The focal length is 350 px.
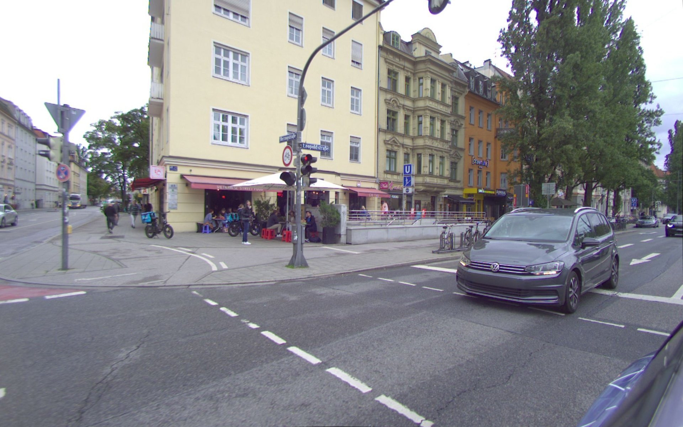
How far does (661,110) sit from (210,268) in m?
61.9

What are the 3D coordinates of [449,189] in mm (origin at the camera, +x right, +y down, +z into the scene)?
(11408, -1923, 35822)

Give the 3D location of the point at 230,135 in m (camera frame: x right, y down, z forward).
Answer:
(-6.30, -4.23, 20.86)

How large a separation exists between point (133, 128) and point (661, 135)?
70955 millimetres

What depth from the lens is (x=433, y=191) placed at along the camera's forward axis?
34.0 meters

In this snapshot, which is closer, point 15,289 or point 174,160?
point 15,289

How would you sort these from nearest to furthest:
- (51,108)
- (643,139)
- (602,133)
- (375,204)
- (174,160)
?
(51,108) → (174,160) → (375,204) → (602,133) → (643,139)

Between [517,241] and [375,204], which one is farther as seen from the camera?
[375,204]

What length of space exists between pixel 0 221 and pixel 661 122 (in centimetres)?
7022

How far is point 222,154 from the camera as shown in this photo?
20.4 meters

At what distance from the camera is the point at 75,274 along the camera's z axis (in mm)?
8039

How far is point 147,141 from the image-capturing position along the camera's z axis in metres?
46.7

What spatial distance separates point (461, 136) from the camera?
3713 centimetres

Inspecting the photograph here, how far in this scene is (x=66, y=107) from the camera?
8.53 meters

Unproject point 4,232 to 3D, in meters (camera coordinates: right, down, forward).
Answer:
(-17.66, 1.17, 18.74)

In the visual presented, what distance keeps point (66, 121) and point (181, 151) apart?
10651mm

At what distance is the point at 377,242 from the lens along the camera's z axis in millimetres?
15452

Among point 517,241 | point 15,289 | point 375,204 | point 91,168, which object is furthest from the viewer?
point 91,168

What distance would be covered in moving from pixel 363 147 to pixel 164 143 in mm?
14198

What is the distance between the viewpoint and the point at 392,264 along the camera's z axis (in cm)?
1023

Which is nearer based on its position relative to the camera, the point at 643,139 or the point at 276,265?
the point at 276,265

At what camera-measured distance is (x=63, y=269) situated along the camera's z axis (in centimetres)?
857

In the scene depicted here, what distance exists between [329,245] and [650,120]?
56475mm
